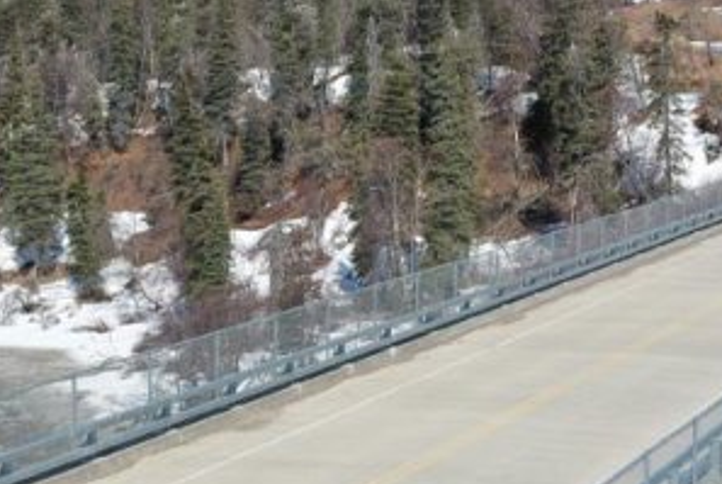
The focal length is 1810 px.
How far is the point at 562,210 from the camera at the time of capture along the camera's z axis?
7967 centimetres

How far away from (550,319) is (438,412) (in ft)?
27.4

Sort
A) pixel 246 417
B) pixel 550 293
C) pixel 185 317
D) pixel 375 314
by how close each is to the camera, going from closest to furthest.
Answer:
pixel 246 417 < pixel 375 314 < pixel 550 293 < pixel 185 317

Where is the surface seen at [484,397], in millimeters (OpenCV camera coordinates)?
(1777, 2231, 25980)

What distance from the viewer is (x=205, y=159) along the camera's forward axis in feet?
254

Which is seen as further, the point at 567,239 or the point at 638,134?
the point at 638,134

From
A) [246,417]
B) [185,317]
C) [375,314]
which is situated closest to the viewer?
[246,417]

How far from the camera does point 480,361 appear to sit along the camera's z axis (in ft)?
95.1

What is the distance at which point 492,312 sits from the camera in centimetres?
3331

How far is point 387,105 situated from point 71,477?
59.9 metres

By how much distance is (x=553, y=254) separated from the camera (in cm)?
3708

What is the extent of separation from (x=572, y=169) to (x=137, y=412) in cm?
5716

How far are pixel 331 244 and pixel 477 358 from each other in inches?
1936

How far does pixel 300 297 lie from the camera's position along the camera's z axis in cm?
6875

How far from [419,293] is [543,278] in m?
5.74

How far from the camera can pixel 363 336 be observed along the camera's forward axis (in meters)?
28.8

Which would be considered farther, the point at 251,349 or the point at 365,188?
the point at 365,188

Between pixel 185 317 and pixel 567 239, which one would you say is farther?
pixel 185 317

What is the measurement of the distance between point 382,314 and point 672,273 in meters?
11.0

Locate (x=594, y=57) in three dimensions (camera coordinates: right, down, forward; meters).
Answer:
(10.27, -8.13, 80.80)

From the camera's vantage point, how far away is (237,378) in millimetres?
24908

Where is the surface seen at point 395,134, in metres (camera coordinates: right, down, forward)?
(1.47, -4.63, 78.92)

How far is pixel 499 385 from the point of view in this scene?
88.3 ft
